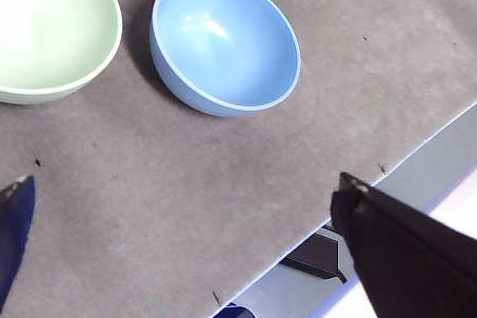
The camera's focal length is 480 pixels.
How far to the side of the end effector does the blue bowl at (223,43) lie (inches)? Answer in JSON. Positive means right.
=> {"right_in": 1.4}
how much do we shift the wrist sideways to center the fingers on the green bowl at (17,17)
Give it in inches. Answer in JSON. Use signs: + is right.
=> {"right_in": -5.3}
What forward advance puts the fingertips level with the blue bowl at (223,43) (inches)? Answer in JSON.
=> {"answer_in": 12.8}
